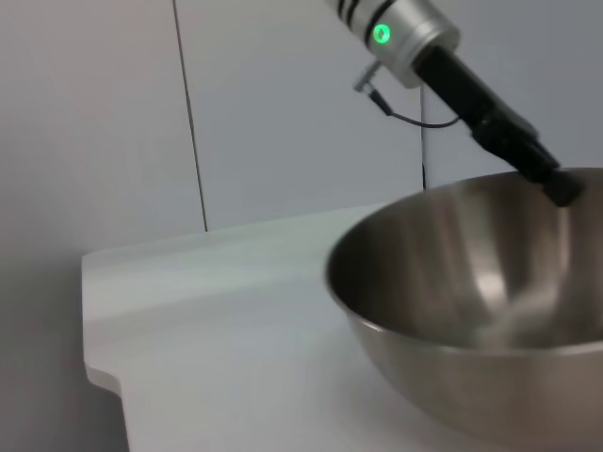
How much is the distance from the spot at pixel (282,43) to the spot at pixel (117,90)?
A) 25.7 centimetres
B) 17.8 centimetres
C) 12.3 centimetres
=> A)
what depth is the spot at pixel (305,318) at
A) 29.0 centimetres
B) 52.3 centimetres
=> B)
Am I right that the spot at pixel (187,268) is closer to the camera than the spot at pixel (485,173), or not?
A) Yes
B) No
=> A)
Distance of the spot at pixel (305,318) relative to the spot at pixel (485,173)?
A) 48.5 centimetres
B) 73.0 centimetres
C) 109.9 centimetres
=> A)
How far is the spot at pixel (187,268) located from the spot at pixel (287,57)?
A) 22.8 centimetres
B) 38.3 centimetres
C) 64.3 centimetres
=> B)
